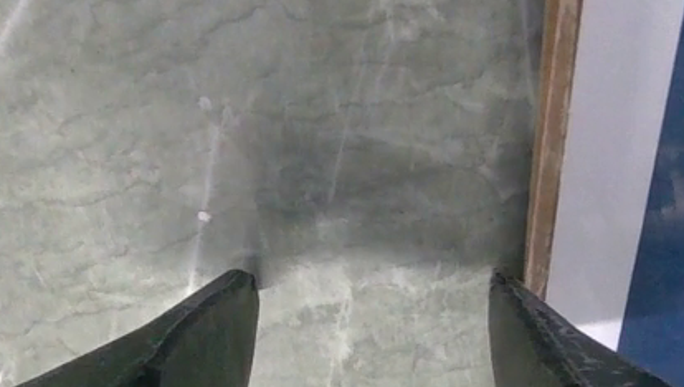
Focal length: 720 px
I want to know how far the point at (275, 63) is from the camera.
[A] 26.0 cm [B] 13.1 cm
B

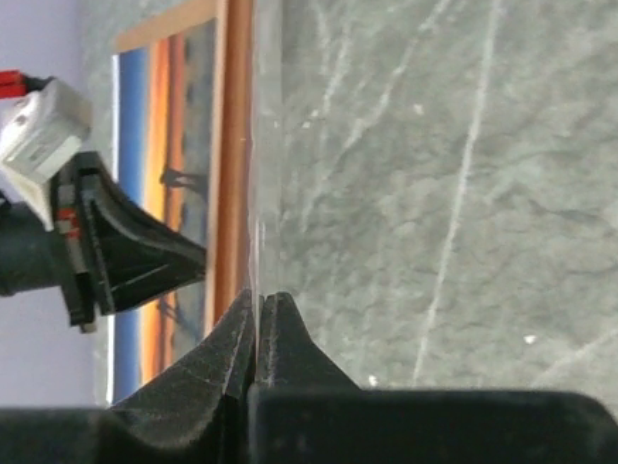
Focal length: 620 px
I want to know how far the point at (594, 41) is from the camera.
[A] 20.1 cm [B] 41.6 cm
A

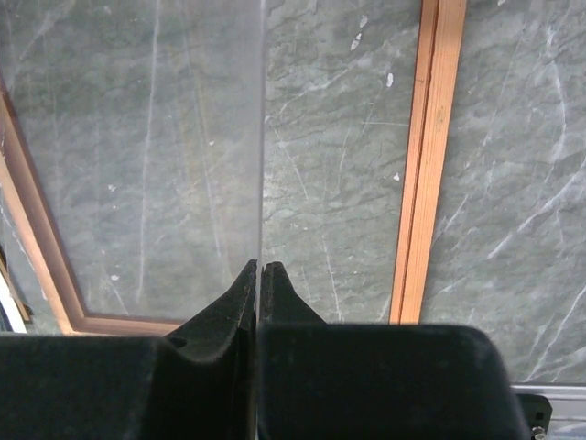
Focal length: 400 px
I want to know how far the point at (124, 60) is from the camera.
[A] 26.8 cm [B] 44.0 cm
A

